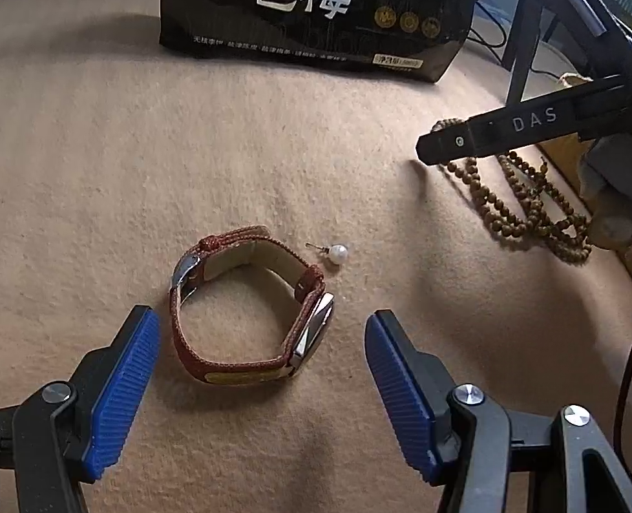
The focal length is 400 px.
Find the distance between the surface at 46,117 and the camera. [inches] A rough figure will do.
The depth of the surface at 46,117 is 7 inches.
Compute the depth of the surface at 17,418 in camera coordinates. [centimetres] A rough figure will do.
The z-distance from the camera to the surface at 17,418 is 6 centimetres.
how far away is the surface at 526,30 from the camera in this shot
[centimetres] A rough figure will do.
From the viewpoint of this photo, the surface at 526,30 is 31 centimetres away.
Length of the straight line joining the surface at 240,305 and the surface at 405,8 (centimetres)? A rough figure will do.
In the real scene, the surface at 240,305 and the surface at 405,8 are separated by 25 centimetres, point to point.
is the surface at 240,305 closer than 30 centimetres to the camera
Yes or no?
yes
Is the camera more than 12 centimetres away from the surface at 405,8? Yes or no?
yes
